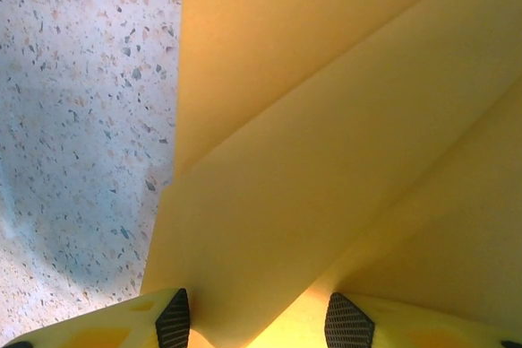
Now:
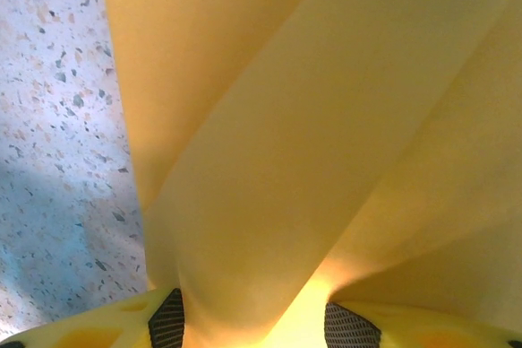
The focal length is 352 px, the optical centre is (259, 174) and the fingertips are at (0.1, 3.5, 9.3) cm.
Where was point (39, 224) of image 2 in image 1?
[78, 187]
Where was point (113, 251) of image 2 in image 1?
[138, 220]
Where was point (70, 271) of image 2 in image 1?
[95, 236]
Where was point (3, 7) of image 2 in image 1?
out of view
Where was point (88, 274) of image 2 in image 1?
[111, 240]
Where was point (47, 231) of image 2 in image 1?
[83, 195]
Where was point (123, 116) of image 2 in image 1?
[173, 90]
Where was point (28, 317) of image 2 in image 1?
[47, 280]
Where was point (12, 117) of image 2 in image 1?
[77, 84]
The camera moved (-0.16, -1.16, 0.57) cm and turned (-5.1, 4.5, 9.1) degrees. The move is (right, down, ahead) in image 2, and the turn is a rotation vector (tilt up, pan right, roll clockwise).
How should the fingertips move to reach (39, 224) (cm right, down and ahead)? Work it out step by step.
In image 1: (78, 187)
Lens distortion: small
With the camera's turn undone = (78, 187) rotated by (5.1, -4.5, -9.1) degrees = (44, 188)
Parallax in y = 188 − 224 = -36 px
Pixels from centre = 188 − 174 = 14 px
Depth = (focal length × move down − pixels from centre × move ahead) ÷ parallax = (352 × (-1.16) − 14 × 0.57) ÷ (-36) = (-408.32 − 7.98) ÷ (-36) = -416.3 ÷ (-36) = 11.6 cm
Right of the camera = (x − centre x) × depth ÷ focal length = (39 − 259) × 11.6 ÷ 352 = -7.2 cm
Down from the camera = (y − centre y) × depth ÷ focal length = (224 − 174) × 11.6 ÷ 352 = 1.6 cm
Offset = (right, down, depth) − fingertips = (-7.2, 1.6, 11.6) − (0.1, 3.5, 9.3) = (-7.3, -1.9, 2.3) cm
Between the fingers? no
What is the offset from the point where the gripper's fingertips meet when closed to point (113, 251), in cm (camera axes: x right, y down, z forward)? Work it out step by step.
In image 1: (138, 220)
Lens distortion: small
With the camera's turn undone = (138, 220) rotated by (5.1, -4.5, -9.1) degrees = (114, 211)
Parallax in y = 211 − 251 = -40 px
Pixels from centre = 211 − 174 = 37 px
Depth = (focal length × move down − pixels from centre × move ahead) ÷ parallax = (352 × (-1.16) − 37 × 0.57) ÷ (-40) = (-408.32 − 21.09) ÷ (-40) = -429.41 ÷ (-40) = 10.7 cm
Right of the camera = (x − centre x) × depth ÷ focal length = (113 − 259) × 10.7 ÷ 352 = -4.4 cm
Down from the camera = (y − centre y) × depth ÷ focal length = (251 − 174) × 10.7 ÷ 352 = 2.3 cm
Offset = (right, down, depth) − fingertips = (-4.4, 2.3, 10.7) − (0.1, 3.5, 9.3) = (-4.5, -1.2, 1.4) cm
Between the fingers? no
